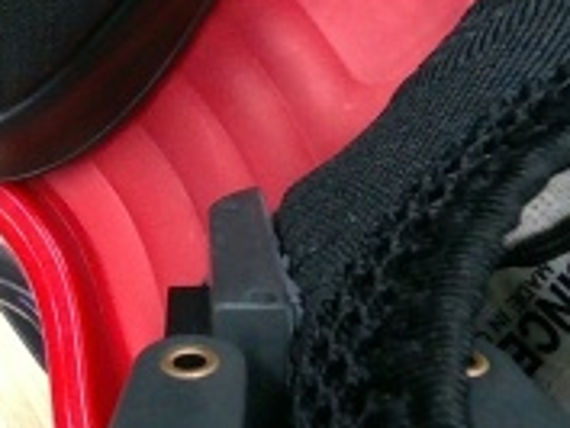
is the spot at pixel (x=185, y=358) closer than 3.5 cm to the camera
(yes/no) No.
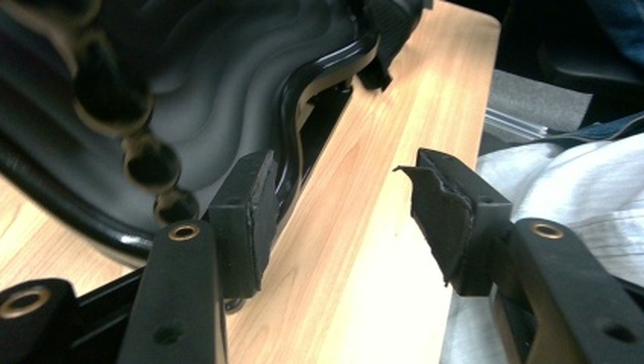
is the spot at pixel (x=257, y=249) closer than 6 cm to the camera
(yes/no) No.
